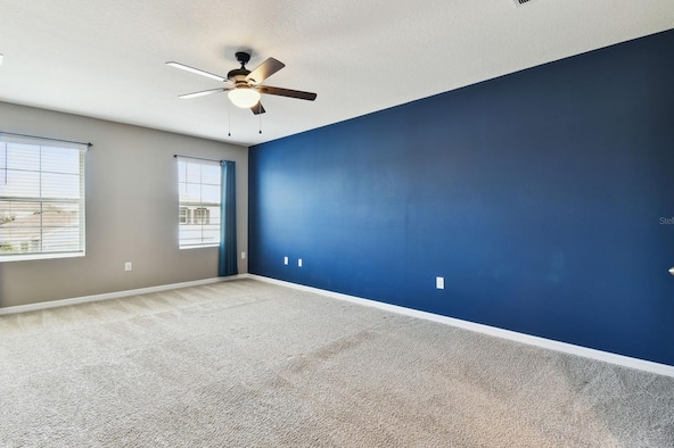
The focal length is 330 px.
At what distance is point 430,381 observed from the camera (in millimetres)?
2378

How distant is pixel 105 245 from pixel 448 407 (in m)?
4.80

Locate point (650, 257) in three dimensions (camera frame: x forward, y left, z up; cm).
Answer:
(252, -239, -25)

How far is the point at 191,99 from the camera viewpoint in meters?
3.73

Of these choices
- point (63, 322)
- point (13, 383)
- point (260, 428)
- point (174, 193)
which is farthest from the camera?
point (174, 193)

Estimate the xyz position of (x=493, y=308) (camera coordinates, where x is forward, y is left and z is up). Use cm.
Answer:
(331, -157, -85)

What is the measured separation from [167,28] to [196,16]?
11.9 inches

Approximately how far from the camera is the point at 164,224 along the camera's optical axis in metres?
5.20

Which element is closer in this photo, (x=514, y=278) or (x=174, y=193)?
(x=514, y=278)

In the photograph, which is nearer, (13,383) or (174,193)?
(13,383)

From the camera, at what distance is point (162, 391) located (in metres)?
2.23

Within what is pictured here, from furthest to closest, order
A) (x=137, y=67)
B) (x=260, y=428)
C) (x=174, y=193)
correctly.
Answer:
(x=174, y=193) > (x=137, y=67) > (x=260, y=428)

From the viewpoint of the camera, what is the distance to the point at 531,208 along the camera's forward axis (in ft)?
10.1

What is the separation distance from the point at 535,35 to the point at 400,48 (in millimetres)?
1013

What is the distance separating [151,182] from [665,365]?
6.12 m

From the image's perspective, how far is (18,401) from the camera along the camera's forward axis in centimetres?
210

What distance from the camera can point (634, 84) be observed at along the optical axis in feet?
8.45

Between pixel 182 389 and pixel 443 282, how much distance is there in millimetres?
2696

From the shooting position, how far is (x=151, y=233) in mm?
5082

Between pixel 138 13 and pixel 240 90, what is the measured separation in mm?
779

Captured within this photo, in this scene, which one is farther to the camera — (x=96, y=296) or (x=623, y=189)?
(x=96, y=296)

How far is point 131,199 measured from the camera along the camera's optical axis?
15.9 feet

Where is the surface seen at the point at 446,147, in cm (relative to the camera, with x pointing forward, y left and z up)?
(366, -122, 86)
